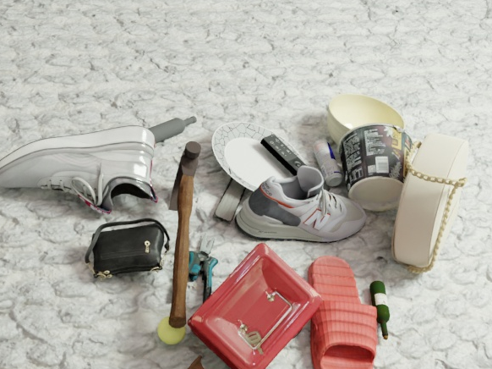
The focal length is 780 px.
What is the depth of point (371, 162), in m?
1.322
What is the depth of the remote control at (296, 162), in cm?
138.9
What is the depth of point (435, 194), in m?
1.240
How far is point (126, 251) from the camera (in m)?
1.125
